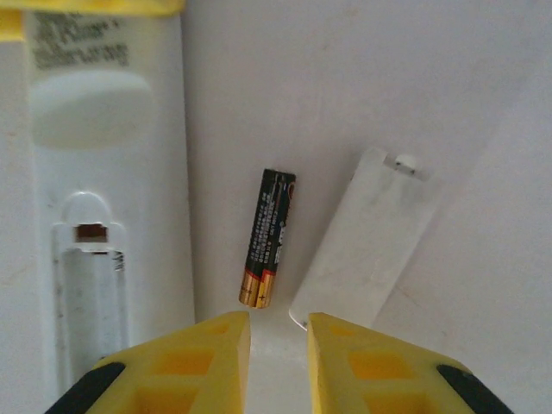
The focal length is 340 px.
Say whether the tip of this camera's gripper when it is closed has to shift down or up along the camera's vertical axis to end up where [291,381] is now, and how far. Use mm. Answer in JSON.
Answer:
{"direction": "down", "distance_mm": 25}

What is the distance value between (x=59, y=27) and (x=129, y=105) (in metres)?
0.031

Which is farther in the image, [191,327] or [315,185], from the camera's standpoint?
[315,185]

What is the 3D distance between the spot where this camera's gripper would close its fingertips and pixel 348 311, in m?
0.024

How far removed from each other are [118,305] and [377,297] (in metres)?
0.084

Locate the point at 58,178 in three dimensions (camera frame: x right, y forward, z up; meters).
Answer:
(-0.065, 0.102, 0.008)

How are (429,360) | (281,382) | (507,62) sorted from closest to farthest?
(429,360) → (507,62) → (281,382)

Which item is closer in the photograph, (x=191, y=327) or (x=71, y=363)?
(x=191, y=327)

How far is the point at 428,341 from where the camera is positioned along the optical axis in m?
0.104

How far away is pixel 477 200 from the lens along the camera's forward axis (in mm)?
98

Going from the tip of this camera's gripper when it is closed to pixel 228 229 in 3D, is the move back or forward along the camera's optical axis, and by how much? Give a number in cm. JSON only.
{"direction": "forward", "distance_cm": 1.8}

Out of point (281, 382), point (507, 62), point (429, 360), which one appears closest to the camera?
point (429, 360)

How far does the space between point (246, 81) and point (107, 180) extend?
0.052 m

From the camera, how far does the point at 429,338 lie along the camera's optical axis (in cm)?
10.4

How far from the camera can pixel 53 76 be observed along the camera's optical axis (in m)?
0.100

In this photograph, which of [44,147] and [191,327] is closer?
[191,327]

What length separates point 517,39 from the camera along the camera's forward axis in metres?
0.092

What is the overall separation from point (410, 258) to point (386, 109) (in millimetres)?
45

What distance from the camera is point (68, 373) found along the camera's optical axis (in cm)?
10.7

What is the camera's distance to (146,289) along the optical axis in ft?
0.327

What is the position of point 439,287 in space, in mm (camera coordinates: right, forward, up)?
(50, 102, -24)

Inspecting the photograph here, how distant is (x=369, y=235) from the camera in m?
0.100

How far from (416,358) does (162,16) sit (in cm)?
10.7

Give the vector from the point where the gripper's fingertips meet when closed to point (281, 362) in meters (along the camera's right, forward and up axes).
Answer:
(0.001, 0.019, -0.019)

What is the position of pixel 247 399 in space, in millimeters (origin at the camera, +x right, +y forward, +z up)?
(-9, 117, -67)

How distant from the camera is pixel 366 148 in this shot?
0.102 meters

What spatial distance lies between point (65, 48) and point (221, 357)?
0.319 feet
